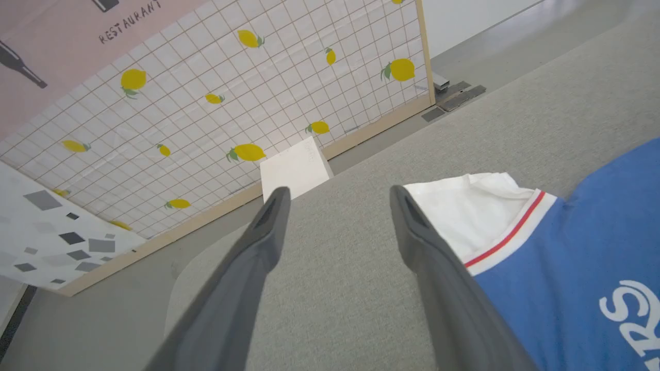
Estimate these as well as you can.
1. What is the true 3D distance from pixel column 499, row 185 to pixel column 92, row 272? Answer in a sentence.
A straight line from pixel column 499, row 185 to pixel column 92, row 272 would be 1.534 metres long.
2. Can you tell if pixel column 92, row 272 is closer to the camera than pixel column 299, row 158?
No
3. Please compute the straight-line distance between pixel column 299, row 158 and pixel column 299, row 197. Answer in a sentence.
The distance separating pixel column 299, row 158 and pixel column 299, row 197 is roughly 0.425 metres.
4. Would pixel column 489, row 31 be more than 2.7 metres from the camera in this shot?
No
5. How far does the camera sit from pixel column 499, row 185? Answer in a sentence.
The estimated depth of pixel column 499, row 185 from the camera is 0.287 metres.
6. How far off is pixel column 389, row 344 from whoever took this picture? Tell me briefly.
The camera depth at pixel column 389, row 344 is 0.240 metres.
